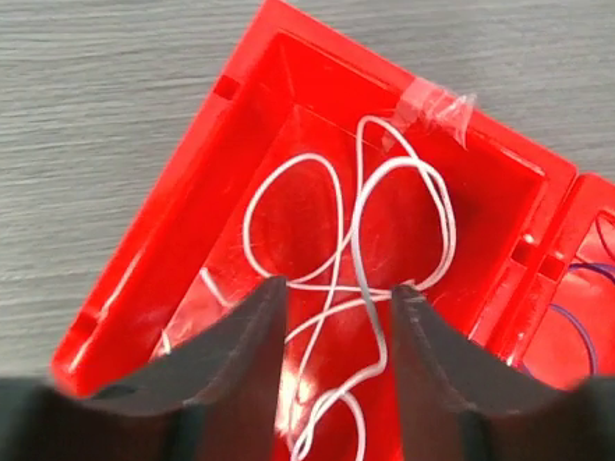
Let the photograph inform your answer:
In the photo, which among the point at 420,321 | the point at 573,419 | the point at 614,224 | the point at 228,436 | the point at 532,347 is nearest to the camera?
the point at 573,419

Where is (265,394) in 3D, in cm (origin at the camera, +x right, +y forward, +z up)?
(-0.8, 11.2, -3.4)

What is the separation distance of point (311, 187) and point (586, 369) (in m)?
0.152

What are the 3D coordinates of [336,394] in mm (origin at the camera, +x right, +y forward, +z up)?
(13, 244, -74)

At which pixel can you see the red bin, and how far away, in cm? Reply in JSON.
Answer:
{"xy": [234, 163], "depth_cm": 21.4}

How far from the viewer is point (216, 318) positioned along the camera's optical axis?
25.0 cm

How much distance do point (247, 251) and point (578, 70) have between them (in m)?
0.180

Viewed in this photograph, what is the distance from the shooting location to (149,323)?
0.731 feet

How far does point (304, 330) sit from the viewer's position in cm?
24.8

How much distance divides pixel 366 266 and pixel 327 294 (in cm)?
2.2

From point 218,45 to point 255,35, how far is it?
8.9cm

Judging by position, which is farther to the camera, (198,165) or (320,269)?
(320,269)

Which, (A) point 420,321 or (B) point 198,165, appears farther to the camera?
(B) point 198,165

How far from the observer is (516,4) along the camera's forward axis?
0.258m

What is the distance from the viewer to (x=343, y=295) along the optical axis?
0.249 metres

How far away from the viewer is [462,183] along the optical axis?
0.691 feet

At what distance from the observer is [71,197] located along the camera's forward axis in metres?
0.260

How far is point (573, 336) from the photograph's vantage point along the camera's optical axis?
243 mm
